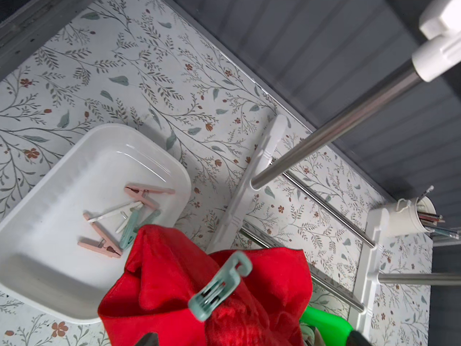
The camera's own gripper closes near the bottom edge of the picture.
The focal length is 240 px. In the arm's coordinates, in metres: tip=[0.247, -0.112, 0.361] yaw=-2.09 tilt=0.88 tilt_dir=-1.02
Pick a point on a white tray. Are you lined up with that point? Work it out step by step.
White tray: at (31, 260)
Going straight down, the gripper lands at: (142, 297)
Error right in the picture: about -0.143 m
Error up in the picture: about 0.050 m
Picture right, in the arm's axes = (cos(yaw), sin(yaw)) = (cos(-2.09), sin(-2.09)) = (-0.496, -0.868)
Picture up, in the arm's axes = (-sin(yaw), cos(yaw)) = (0.868, -0.496)
Move = error right * picture right + error up * picture up = -0.143 * (-0.496, -0.868) + 0.050 * (0.868, -0.496) = (0.114, 0.099) m
Target = tip + move = (0.247, -0.112) + (0.114, 0.099) = (0.361, -0.013) m
Distance to move = sqrt(0.114^2 + 0.099^2) = 0.151 m
Lined up (within 0.02 m)? 0.151 >= 0.02, so no
